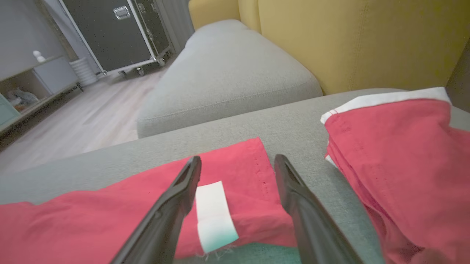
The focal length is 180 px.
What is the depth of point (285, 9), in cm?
71.4
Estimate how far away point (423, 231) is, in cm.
10.1
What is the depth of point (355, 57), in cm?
40.9
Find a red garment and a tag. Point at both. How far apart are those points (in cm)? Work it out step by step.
Red garment: pixel (110, 216), depth ≈ 17.4 cm
Tag: pixel (213, 213), depth ≈ 14.6 cm
Gap across the image ≈ 10.6 cm
Depth gap = 17.4 − 14.6 = 2.8 cm
Distance = √(gap across the image² + depth gap²) = √(10.6² + 2.8²) = 11.0 cm
